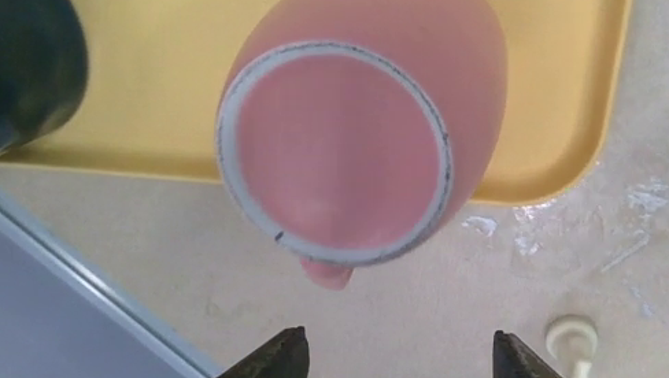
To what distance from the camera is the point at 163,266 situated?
304mm

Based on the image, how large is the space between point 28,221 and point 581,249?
0.279 metres

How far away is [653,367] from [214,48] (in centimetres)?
24.5

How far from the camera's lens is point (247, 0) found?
0.779ft

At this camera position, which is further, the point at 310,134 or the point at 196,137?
the point at 196,137

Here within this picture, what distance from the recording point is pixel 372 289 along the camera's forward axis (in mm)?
280

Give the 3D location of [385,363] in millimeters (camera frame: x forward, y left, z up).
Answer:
(296, -26, -90)

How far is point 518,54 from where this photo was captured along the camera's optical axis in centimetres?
21.8

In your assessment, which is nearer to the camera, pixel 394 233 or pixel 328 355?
pixel 394 233

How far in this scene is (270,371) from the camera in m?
0.112

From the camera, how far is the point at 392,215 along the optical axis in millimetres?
135

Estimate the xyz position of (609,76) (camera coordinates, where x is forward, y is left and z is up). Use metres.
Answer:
(0.208, -0.101, 0.042)

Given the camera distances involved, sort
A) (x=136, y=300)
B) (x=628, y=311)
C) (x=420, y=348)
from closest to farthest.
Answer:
1. (x=628, y=311)
2. (x=420, y=348)
3. (x=136, y=300)

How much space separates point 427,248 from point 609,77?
0.106 m

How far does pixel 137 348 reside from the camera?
35.9 cm

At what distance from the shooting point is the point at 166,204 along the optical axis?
0.945ft

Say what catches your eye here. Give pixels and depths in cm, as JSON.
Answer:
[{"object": "pink mug", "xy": [335, 154], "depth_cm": 13.2}]

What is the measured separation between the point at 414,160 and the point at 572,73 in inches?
4.70
